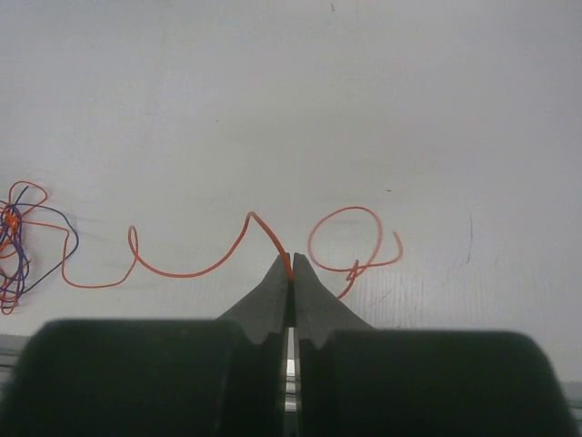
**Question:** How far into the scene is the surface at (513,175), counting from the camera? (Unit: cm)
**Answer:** 39.8cm.

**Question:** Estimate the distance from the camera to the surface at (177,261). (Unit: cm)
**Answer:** 39.4cm.

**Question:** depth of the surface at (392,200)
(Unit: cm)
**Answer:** 39.6cm.

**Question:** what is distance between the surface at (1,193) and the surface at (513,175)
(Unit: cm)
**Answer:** 59.7cm.

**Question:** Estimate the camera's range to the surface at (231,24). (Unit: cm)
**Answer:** 46.1cm.

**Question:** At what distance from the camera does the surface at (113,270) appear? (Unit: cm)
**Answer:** 39.6cm.

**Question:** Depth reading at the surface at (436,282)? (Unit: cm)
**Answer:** 37.2cm.

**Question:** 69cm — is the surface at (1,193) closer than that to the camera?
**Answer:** Yes.

